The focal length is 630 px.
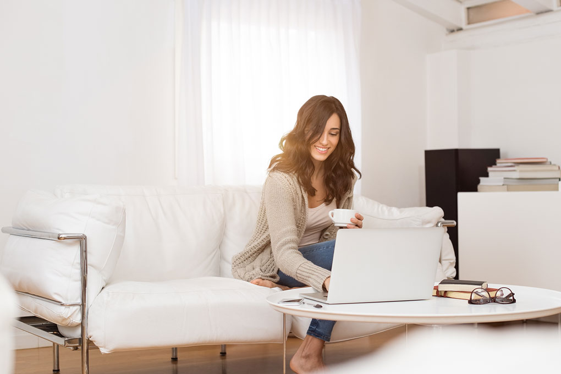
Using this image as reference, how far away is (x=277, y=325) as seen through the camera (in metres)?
2.45

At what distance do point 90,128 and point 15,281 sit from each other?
1.37 m

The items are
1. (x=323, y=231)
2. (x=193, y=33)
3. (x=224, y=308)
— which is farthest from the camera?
(x=193, y=33)

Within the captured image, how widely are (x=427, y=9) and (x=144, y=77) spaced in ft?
7.50

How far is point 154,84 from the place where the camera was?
379 centimetres

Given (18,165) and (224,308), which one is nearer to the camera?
(224,308)

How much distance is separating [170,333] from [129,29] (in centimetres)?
211

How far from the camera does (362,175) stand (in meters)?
4.57

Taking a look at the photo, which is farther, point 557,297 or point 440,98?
point 440,98

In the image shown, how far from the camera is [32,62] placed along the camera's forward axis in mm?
3404

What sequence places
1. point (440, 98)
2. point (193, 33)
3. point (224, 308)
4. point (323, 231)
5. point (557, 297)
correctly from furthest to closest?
point (440, 98) > point (193, 33) > point (323, 231) > point (224, 308) > point (557, 297)

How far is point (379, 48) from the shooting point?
15.5 ft

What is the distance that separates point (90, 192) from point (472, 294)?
175cm

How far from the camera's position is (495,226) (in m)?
3.98

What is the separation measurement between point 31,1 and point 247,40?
128cm

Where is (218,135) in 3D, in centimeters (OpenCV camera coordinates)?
(-38, -32, 388)

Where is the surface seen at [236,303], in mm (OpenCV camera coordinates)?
(-166, 435, 2367)

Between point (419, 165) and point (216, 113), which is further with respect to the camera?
point (419, 165)

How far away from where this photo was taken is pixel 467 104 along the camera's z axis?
4867mm

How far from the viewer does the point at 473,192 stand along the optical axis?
4.10m

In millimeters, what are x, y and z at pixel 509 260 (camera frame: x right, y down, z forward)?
(1411, 452, 3896)

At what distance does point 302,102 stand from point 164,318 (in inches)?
90.3

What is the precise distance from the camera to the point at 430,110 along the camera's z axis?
498 cm
